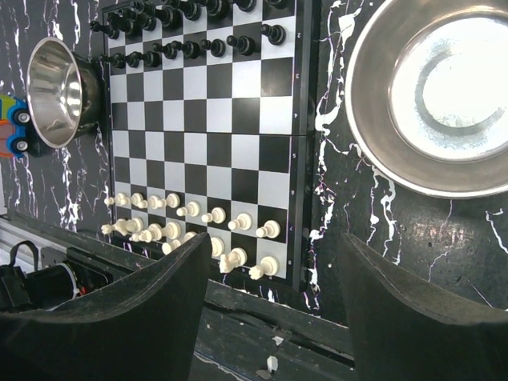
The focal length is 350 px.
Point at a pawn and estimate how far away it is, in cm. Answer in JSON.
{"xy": [243, 43], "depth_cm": 29.8}
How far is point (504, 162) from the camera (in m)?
0.21
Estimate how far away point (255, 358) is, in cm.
37.4
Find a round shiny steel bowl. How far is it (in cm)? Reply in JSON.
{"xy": [481, 78], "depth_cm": 22.8}
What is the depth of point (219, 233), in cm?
35.1
